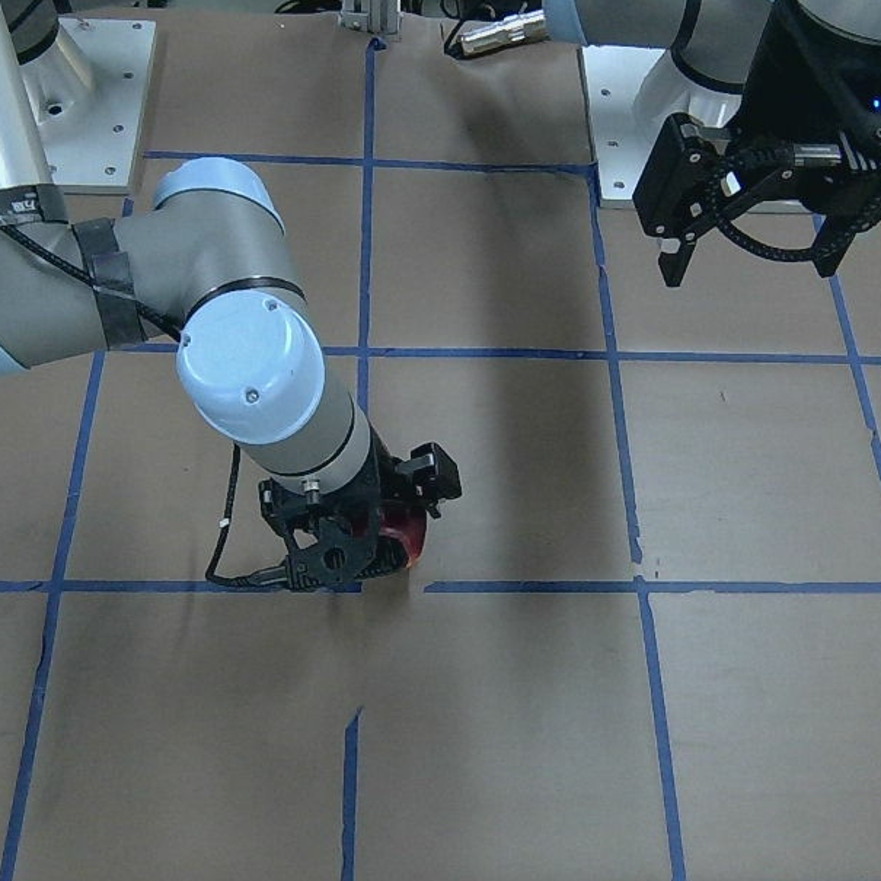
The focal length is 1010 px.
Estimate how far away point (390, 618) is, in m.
0.84
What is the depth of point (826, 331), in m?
1.01
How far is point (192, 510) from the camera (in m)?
0.88
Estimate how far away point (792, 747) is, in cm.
80.4
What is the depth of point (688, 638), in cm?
84.4
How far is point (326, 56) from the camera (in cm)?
116.4
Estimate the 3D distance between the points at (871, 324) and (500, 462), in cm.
41.3
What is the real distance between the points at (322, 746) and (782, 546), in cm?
43.1
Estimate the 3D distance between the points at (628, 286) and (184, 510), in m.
0.49
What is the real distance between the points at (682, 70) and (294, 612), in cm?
66.6
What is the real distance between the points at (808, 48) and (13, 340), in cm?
45.2
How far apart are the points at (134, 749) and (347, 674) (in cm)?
17.1
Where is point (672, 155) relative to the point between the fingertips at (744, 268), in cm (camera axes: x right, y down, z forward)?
-6.1, -4.2, -8.4
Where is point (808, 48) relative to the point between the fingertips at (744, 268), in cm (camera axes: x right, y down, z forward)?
-1.7, -7.0, -14.7
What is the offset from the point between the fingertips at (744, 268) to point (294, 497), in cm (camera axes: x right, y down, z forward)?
-27.2, 13.7, 9.1
